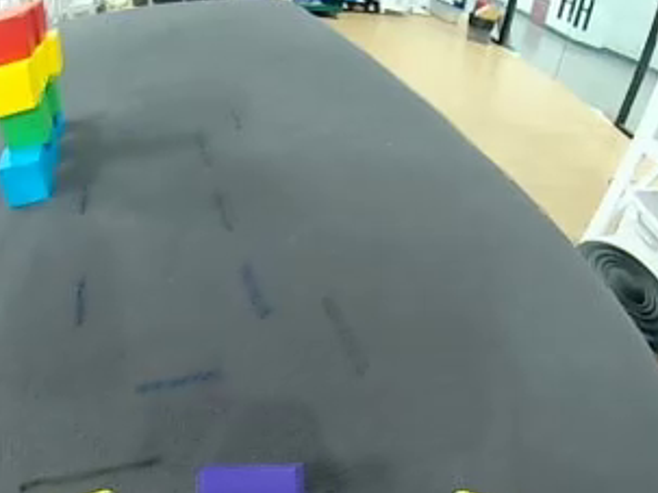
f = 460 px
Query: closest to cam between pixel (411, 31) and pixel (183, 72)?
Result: pixel (183, 72)
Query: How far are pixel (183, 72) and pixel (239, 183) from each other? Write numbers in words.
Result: twenty-two centimetres
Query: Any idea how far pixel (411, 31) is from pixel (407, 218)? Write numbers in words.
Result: four hundred two centimetres
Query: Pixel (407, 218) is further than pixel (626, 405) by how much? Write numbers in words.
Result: eight centimetres
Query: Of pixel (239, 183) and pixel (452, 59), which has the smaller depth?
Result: pixel (239, 183)
